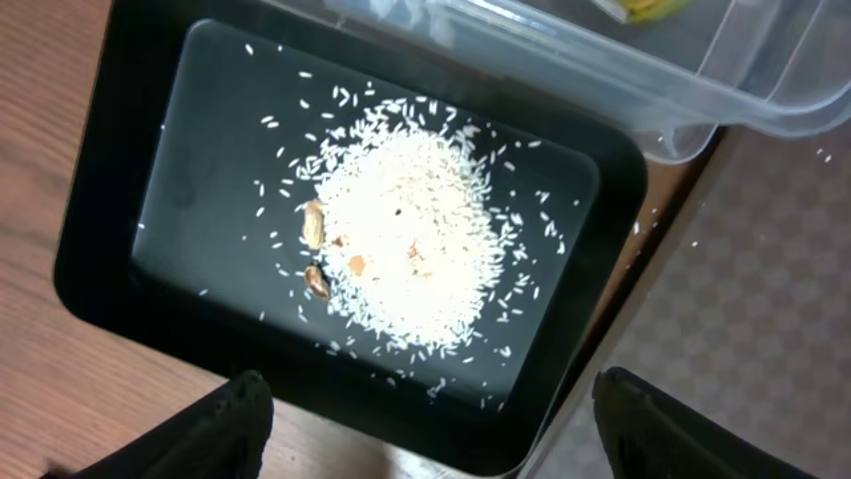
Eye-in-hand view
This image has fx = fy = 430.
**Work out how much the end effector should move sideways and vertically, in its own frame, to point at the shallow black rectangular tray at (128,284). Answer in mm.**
Left 187 millimetres, down 70 millimetres

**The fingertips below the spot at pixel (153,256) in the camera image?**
Yes

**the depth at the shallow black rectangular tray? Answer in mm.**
About 268 millimetres

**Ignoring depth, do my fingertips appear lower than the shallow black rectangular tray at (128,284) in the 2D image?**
Yes

